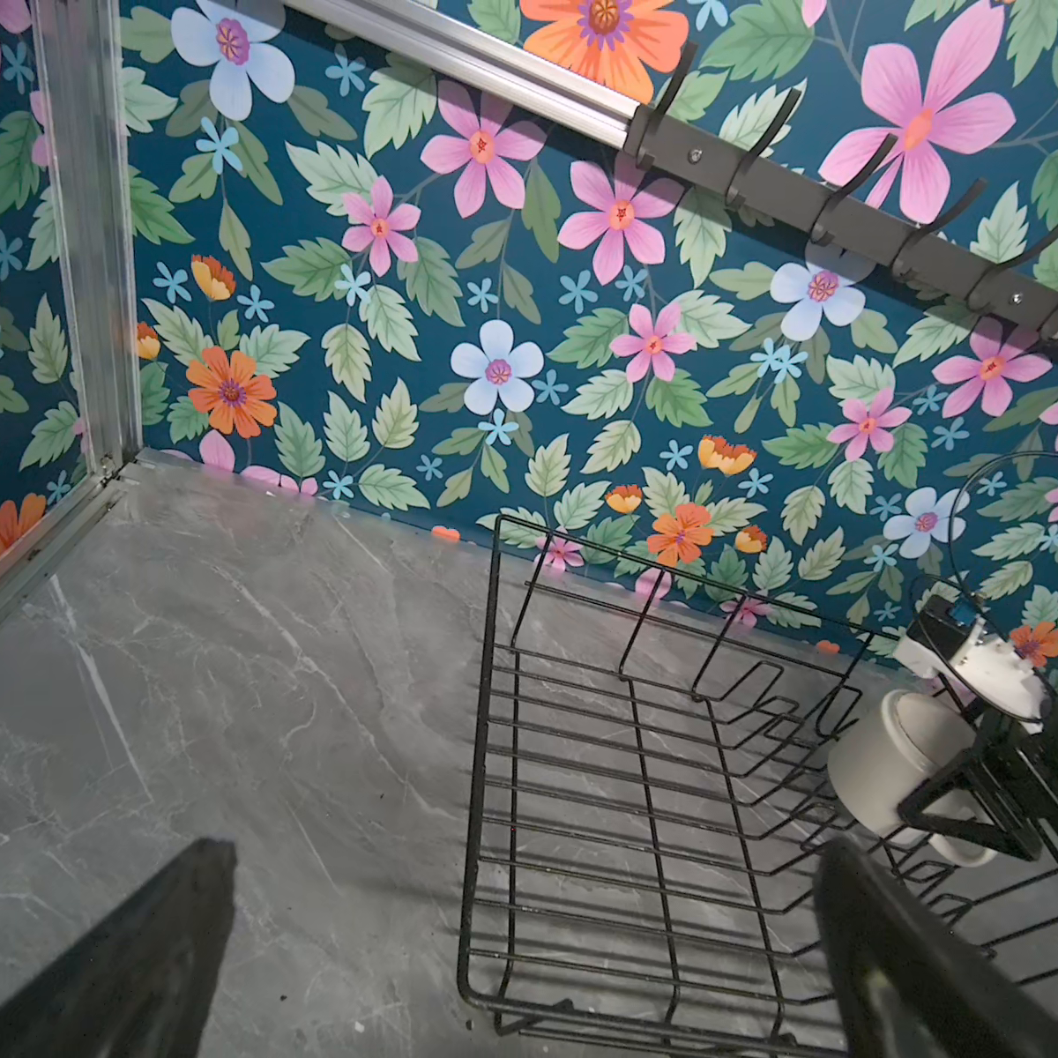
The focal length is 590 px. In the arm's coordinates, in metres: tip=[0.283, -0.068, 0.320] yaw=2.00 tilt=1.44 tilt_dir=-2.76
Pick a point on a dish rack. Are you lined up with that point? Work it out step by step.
Dish rack: at (657, 813)
Going straight down, the gripper lands: below the picture
Offset right in the picture ≈ 0.220 m
Offset up in the picture ≈ 0.224 m
Picture right, in the arm's axes = (cos(yaw), sin(yaw)) = (cos(2.00), sin(2.00)) = (-0.416, 0.909)
Picture up, in the arm's axes = (-sin(yaw), cos(yaw)) = (-0.909, -0.416)
Move = offset right · picture right + offset up · picture up = 0.220 · (-0.416, 0.909) + 0.224 · (-0.909, -0.416) = (-0.295, 0.107) m
Target = tip + move = (0.283, -0.068) + (-0.295, 0.107) = (-0.012, 0.039) m
Length of the move = √((-0.295)² + 0.107²) = 0.314 m
Lined up (within 0.02 m)? 0.314 ≥ 0.02, so no
